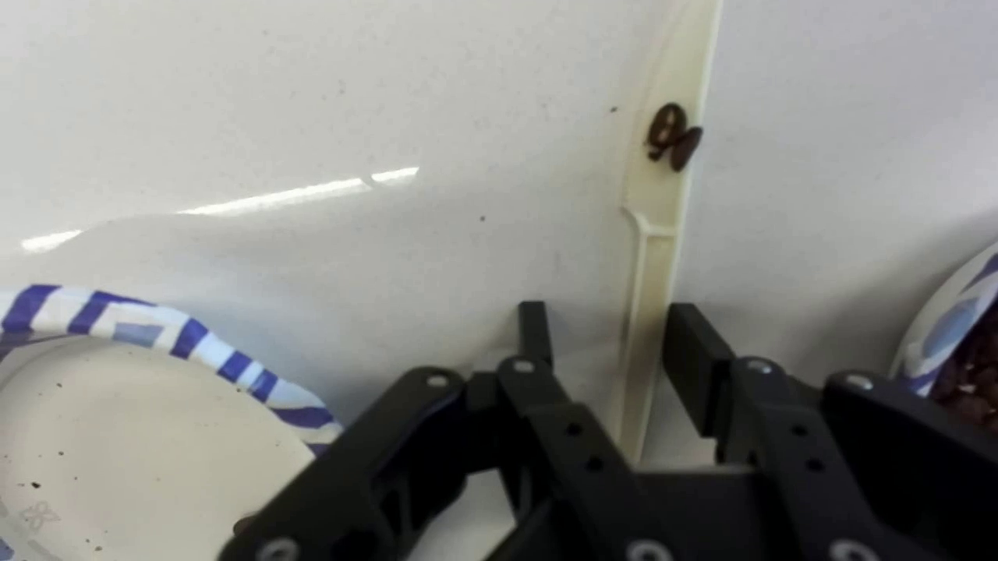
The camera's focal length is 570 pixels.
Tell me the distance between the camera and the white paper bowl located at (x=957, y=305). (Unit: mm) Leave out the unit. 133
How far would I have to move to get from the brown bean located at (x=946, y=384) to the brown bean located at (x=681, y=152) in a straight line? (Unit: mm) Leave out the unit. 108
